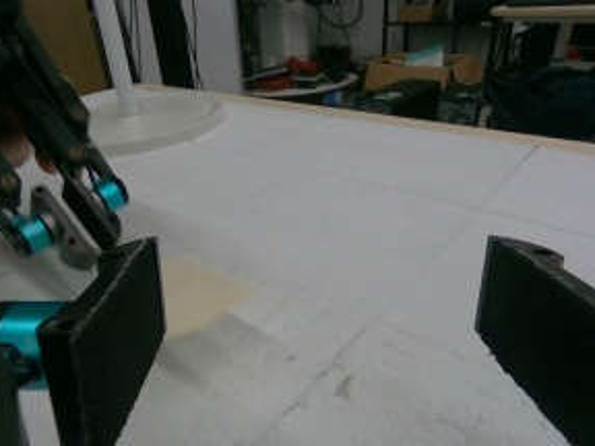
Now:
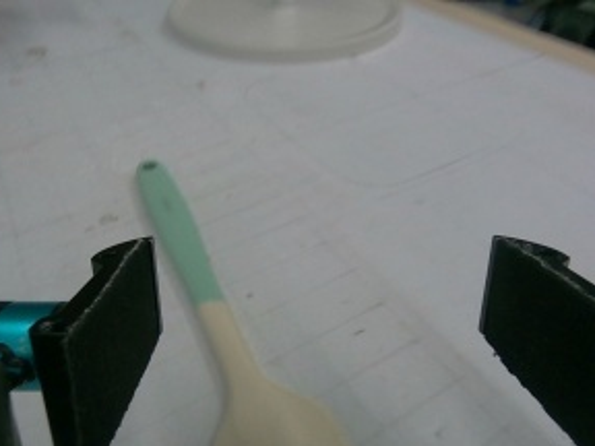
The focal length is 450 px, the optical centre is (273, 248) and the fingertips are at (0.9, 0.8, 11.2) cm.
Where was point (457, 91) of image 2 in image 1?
[271, 145]
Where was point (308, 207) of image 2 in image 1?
[170, 230]
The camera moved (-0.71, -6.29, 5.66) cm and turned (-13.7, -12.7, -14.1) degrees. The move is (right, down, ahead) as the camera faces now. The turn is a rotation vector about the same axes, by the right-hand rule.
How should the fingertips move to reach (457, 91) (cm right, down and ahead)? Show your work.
Match in image 1: (271, 145)
Lens distortion: small
Without the rotation = (271, 145) rotated by (13.7, 12.7, 14.1) degrees = (419, 34)
Shift in y = 34 − 91 = -57 px
Pixels from centre = 34 − 248 = -214 px
Depth = (focal length × move down − pixels from centre × move ahead) / shift = (450 × (-6.29) − (-214) × 5.66) / (-57) = (-2830.5 − (-1211.24)) / (-57) = -1619.26 / (-57) = 28.4 cm
Right of the camera = (x − centre x) × depth / focal length = (457 − 273) × 28.4 / 450 = 11.6 cm
Down from the camera = (y − centre y) × depth / focal length = (91 − 248) × 28.4 / 450 = -9.9 cm
Offset = (right, down, depth) − fingertips = (11.6, -9.9, 28.4) − (0.9, 0.8, 11.2) = (10.7, -10.7, 17.2) cm
Would the fingertips close on that exact spot? no
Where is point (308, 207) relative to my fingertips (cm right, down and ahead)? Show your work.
Match in image 1: (170, 230)
Lens distortion: small
Without the rotation = (170, 230) rotated by (13.7, 12.7, 14.1) degrees = (290, 108)
Shift in y = 108 − 207 = -99 px
Pixels from centre = 108 − 248 = -140 px
Depth = (focal length × move down − pixels from centre × move ahead) / shift = (450 × (-6.29) − (-140) × 5.66) / (-99) = (-2830.5 − (-792.4)) / (-99) = -2038.1 / (-99) = 20.6 cm
Right of the camera = (x − centre x) × depth / focal length = (308 − 273) × 20.6 / 450 = 1.6 cm
Down from the camera = (y − centre y) × depth / focal length = (207 − 248) × 20.6 / 450 = -1.9 cm
Offset = (right, down, depth) − fingertips = (1.6, -1.9, 20.6) − (0.9, 0.8, 11.2) = (0.7, -2.7, 9.4) cm
Would the fingertips close on that exact spot? no
